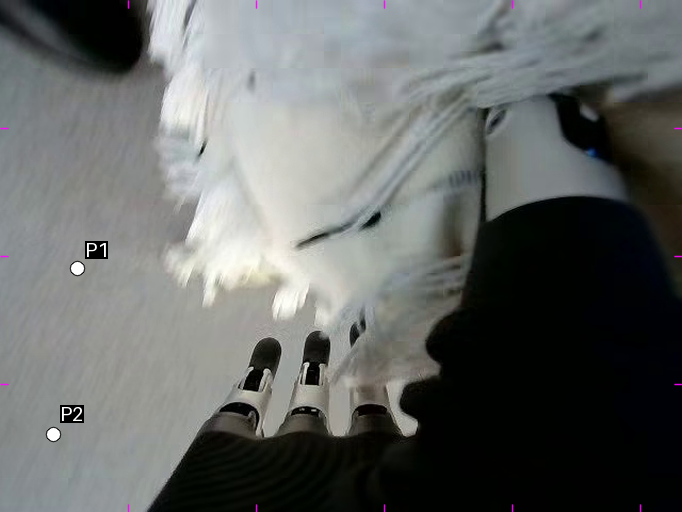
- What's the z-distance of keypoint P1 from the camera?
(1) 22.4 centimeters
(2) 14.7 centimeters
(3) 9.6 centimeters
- (1) 22.4 centimeters
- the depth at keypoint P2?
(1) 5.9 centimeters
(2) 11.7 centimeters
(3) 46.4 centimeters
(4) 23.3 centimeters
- (4) 23.3 centimeters
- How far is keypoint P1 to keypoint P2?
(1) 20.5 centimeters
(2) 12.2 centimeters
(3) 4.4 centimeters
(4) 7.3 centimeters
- (2) 12.2 centimeters
